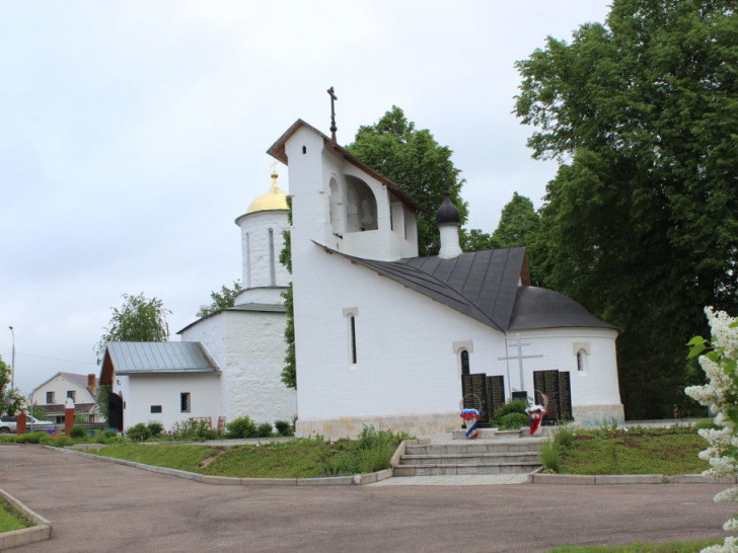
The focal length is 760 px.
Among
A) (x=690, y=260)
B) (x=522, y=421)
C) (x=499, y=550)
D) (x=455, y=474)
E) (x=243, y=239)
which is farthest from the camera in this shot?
(x=243, y=239)

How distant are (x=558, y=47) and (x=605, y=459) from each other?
1738cm

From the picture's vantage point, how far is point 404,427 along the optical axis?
23091 mm

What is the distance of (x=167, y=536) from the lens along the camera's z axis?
28.9ft

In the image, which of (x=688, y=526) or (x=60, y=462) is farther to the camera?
(x=60, y=462)

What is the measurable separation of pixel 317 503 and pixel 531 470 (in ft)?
15.1

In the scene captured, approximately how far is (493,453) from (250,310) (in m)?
21.1

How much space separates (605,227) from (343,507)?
1771cm

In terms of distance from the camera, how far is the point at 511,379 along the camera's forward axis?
72.1 ft

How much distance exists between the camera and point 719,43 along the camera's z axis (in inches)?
888

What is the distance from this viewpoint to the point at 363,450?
15.1 m

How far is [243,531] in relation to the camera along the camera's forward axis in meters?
8.93

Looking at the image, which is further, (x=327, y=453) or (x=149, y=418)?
(x=149, y=418)

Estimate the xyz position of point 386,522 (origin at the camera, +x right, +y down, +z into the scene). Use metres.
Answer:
(0.21, 2.90, 8.97)

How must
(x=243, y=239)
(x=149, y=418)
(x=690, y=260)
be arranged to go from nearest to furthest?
(x=690, y=260) → (x=149, y=418) → (x=243, y=239)

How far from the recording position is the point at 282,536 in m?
8.46

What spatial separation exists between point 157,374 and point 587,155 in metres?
19.8

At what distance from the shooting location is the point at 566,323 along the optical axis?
22.4 metres

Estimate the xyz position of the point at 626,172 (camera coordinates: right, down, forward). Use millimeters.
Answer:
(8330, -3355, 24541)

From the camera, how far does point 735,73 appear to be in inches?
866

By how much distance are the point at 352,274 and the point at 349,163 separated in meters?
5.05

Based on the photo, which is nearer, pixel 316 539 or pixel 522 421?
pixel 316 539

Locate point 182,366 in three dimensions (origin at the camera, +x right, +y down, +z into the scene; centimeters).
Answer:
(-828, 399, 3387)
